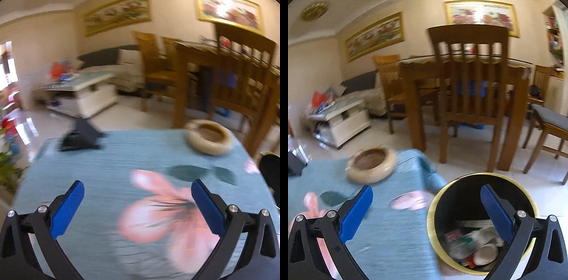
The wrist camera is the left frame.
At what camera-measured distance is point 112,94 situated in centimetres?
163.9

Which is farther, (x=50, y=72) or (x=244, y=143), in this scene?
(x=50, y=72)

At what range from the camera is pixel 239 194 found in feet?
0.656

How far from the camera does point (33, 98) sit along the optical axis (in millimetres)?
2314

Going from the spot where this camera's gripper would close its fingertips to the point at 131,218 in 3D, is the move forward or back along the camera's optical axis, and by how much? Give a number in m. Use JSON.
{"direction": "forward", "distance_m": 0.065}

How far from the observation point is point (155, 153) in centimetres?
31.4

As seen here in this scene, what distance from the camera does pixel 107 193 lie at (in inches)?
9.24

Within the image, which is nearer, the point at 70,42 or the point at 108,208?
the point at 108,208

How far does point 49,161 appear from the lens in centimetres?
30.0

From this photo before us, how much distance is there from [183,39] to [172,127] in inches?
70.37

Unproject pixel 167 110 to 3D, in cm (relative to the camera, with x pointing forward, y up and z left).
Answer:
(148.8, 34.1, -32.0)

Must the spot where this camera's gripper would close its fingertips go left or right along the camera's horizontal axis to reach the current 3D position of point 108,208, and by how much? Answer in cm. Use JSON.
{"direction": "left", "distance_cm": 5.5}

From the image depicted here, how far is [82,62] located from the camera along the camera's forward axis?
2.754 metres

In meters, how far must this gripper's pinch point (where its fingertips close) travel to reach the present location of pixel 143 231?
0.117

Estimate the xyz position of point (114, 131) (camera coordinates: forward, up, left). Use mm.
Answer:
(381, 24, 73)

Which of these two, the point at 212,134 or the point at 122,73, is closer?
the point at 212,134

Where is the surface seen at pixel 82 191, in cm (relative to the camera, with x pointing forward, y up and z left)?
(10.4, -4.6, 5.1)

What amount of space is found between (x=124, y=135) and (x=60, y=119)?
1.607m

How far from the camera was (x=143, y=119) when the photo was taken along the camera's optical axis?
1354 mm

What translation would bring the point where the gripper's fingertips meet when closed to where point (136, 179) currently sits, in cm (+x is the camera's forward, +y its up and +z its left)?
(12.9, -4.1, 0.4)

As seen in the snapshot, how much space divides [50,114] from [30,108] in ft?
4.417

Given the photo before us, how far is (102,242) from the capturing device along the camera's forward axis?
15.8cm

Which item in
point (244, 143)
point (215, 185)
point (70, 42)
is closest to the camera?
point (215, 185)

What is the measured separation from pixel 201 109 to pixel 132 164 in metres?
1.505

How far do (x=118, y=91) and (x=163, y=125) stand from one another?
110.8 centimetres

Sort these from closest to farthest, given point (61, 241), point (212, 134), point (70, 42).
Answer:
point (61, 241)
point (212, 134)
point (70, 42)

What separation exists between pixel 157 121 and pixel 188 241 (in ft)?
4.009
